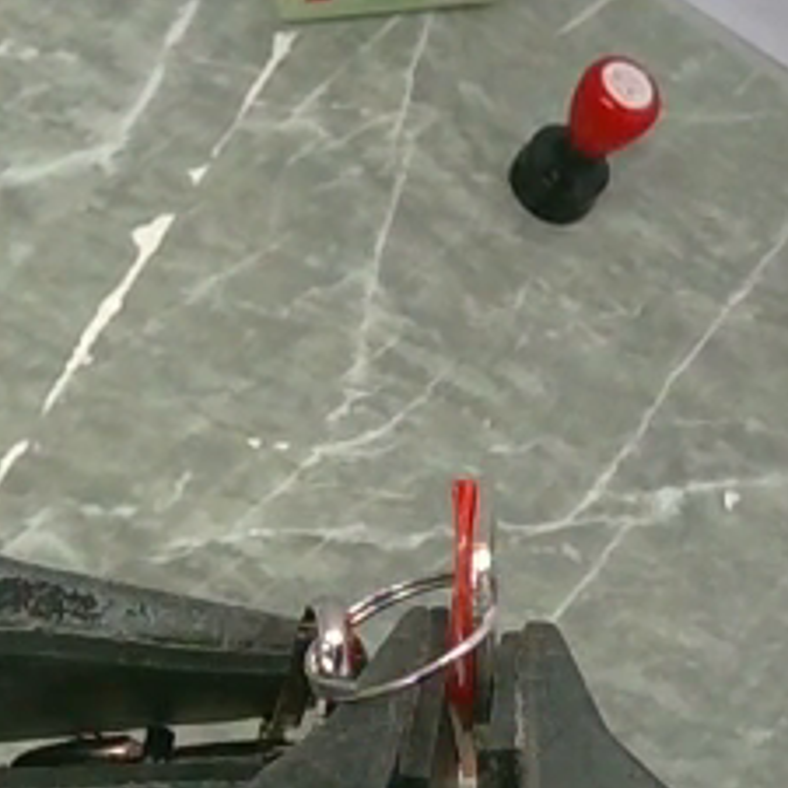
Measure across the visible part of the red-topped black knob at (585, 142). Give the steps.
True size ≈ 7.9 cm
Endpoints: (531, 208), (645, 71)
Size in the image = √((645 - 531)² + (208 - 71)²) = 178 px
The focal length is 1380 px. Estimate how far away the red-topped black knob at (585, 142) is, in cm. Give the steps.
Distance = focal length × true size / size in the image = 1380 × 7.9 / 178 = 61.2 cm
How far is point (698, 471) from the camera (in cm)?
59.6
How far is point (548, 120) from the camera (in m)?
0.640
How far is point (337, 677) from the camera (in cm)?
12.4
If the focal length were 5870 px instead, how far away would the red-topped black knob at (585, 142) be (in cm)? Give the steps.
Distance = focal length × true size / size in the image = 5870 × 7.9 / 178 = 260.5 cm
